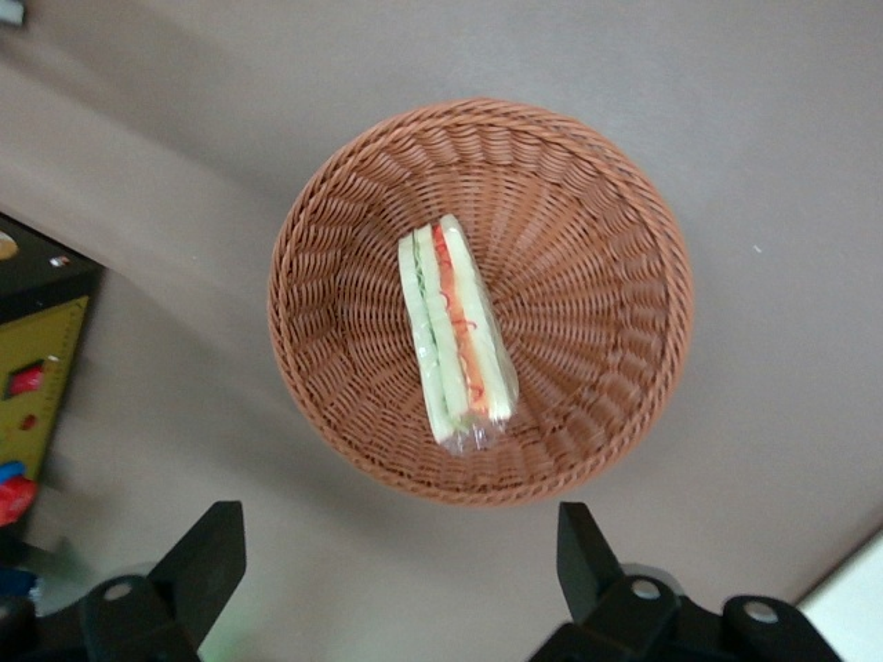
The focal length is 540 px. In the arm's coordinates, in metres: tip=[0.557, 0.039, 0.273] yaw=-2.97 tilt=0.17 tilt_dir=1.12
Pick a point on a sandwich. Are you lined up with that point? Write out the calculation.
Sandwich: pixel (457, 338)
Where the gripper would land: (453, 336)
Error right in the picture ≈ 0.003 m
Error up in the picture ≈ -0.001 m
Picture right, in the arm's axes = (cos(yaw), sin(yaw)) = (cos(-2.97), sin(-2.97)) = (-0.985, -0.171)
Picture up, in the arm's axes = (-sin(yaw), cos(yaw)) = (0.171, -0.985)
Move = error right × picture right + error up × picture up = 0.003 × (-0.985, -0.171) + (-0.001) × (0.171, -0.985) = (-0.003, 0.000) m
Goal = tip + move = (0.557, 0.039) + (-0.003, 0.000) = (0.554, 0.039) m
Distance to move = √((-0.003)² + 0.000²) = 0.003 m
Lined up (within 0.02 m)? 0.003 < 0.02, so yes
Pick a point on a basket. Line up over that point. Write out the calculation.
Basket: pixel (607, 250)
Where the gripper would land: (453, 336)
Error right in the picture ≈ 0.106 m
Error up in the picture ≈ 0.042 m
Picture right, in the arm's axes = (cos(yaw), sin(yaw)) = (cos(-2.97), sin(-2.97)) = (-0.985, -0.171)
Picture up, in the arm's axes = (-sin(yaw), cos(yaw)) = (0.171, -0.985)
Move = error right × picture right + error up × picture up = 0.106 × (-0.985, -0.171) + 0.042 × (0.171, -0.985) = (-0.097, -0.059) m
Goal = tip + move = (0.557, 0.039) + (-0.097, -0.059) = (0.460, -0.020) m
Distance to move = √((-0.097)² + (-0.059)²) = 0.114 m
Already lined up (within 0.02 m)? 0.114 ≥ 0.02, so no
